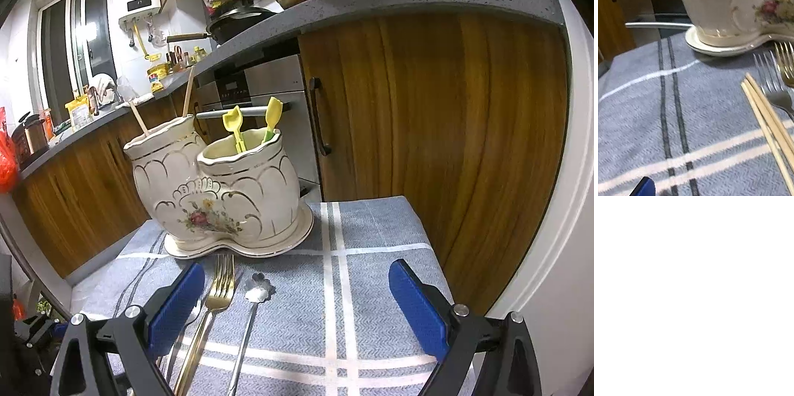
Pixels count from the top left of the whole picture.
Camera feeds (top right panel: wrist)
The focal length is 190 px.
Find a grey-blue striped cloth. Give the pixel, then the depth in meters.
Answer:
(697, 138), 0.149 meters

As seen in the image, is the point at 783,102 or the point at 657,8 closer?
the point at 783,102

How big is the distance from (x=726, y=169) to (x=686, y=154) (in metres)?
0.03

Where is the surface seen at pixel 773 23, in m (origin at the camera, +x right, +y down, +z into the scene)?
(0.084, -0.088, 0.191)

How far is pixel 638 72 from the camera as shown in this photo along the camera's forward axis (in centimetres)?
23.2

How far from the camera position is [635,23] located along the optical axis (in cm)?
70.9

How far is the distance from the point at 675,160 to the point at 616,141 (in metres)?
0.07

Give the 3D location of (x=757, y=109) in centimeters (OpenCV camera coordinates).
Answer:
(5.4, 0.9, 15.8)

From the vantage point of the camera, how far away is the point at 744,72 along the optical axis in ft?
0.64

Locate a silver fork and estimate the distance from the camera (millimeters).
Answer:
(779, 99), 163 millimeters

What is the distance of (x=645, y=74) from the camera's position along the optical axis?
22.5cm

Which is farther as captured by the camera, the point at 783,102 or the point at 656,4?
the point at 656,4

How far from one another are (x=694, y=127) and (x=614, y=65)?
183 millimetres

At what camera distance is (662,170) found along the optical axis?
0.441 ft

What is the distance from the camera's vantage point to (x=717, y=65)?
21.3 centimetres

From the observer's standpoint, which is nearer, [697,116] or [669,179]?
[669,179]

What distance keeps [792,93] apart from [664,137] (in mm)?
126

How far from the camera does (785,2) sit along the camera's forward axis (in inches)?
6.44

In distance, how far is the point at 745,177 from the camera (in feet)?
0.39
